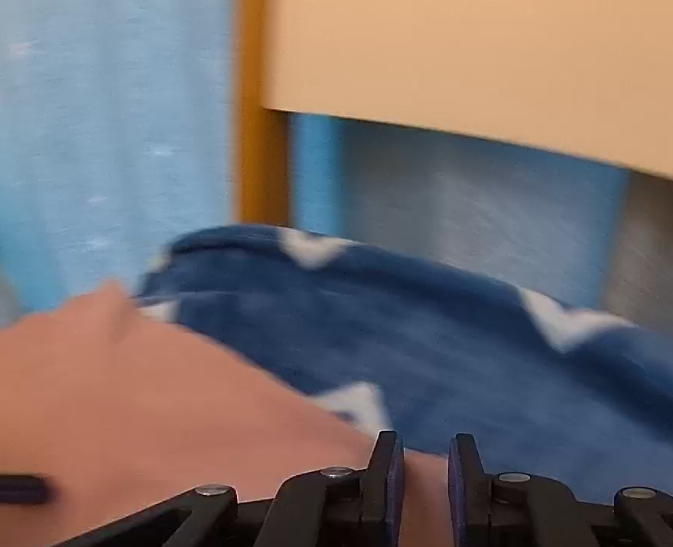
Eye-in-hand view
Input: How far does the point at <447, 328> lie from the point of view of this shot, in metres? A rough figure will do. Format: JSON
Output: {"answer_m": 0.28}
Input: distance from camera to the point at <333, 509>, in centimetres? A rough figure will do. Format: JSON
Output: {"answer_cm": 9}
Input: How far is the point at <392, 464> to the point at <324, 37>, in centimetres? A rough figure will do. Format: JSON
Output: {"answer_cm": 32}
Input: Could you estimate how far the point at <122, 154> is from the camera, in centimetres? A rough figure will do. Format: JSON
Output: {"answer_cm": 46}
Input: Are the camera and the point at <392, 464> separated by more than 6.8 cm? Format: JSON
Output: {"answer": true}
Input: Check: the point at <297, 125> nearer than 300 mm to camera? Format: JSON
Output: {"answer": false}
